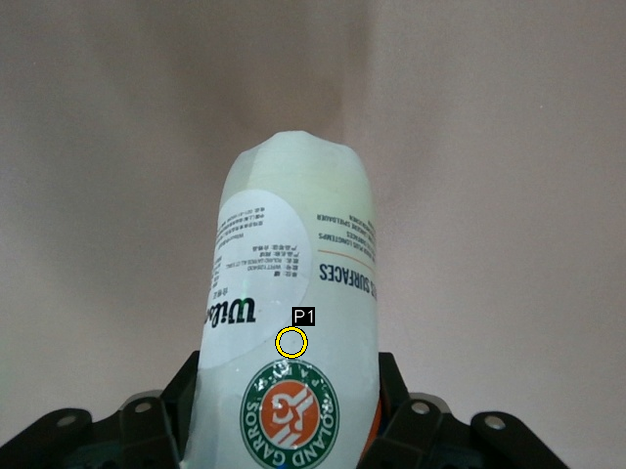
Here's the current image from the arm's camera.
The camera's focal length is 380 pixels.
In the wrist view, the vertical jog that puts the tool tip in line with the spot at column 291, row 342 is 3.5 centimetres up.
